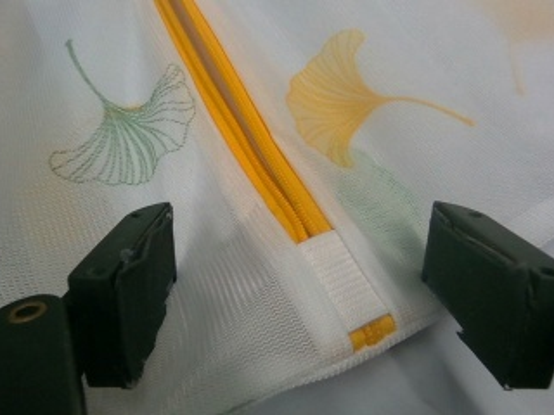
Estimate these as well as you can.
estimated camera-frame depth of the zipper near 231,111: 12 centimeters
